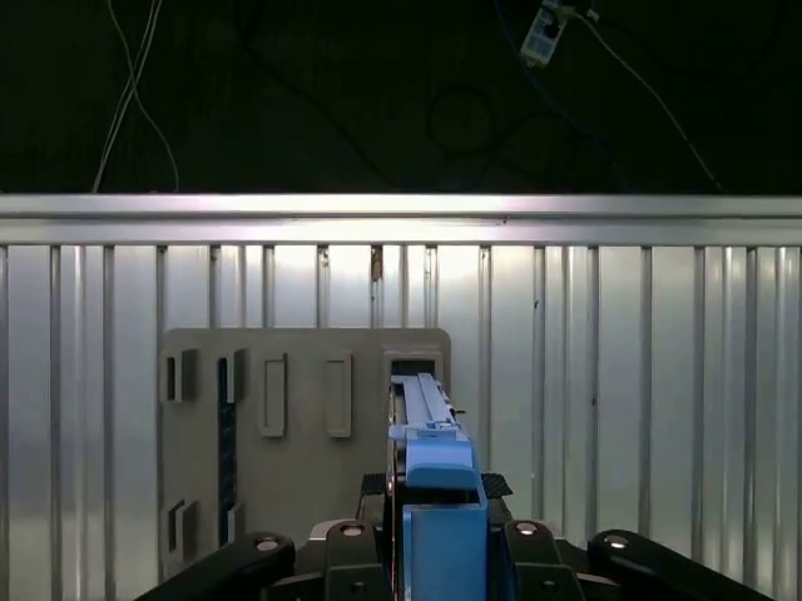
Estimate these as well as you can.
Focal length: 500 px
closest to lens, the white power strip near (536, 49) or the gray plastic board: gray plastic board
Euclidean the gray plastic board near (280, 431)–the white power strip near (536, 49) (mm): 1163
